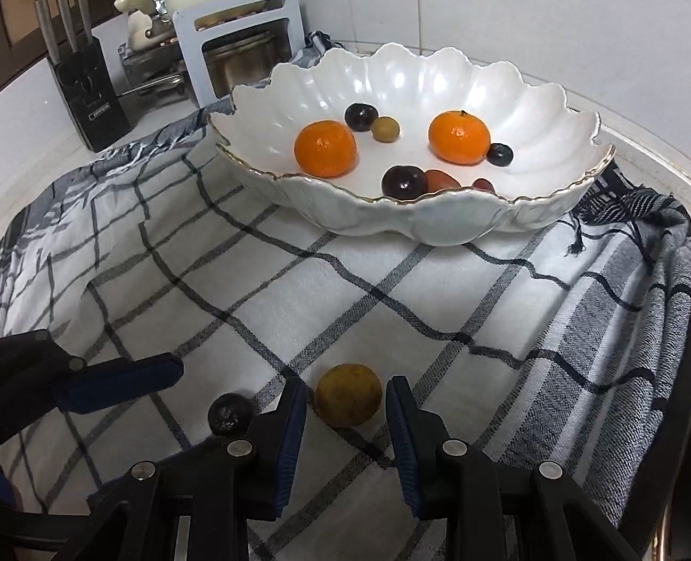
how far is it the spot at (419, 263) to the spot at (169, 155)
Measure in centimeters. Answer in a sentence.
Measured in 3D, the distance from the spot at (419, 263) to the spot at (169, 155) is 30.4 centimeters.
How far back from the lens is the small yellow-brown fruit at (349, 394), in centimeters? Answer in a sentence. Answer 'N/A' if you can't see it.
The depth of the small yellow-brown fruit at (349, 394) is 12.0 centimeters.
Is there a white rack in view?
Yep
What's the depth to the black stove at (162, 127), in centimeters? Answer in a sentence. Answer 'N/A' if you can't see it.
N/A
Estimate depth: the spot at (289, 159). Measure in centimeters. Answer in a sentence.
The depth at the spot at (289, 159) is 24.1 centimeters.
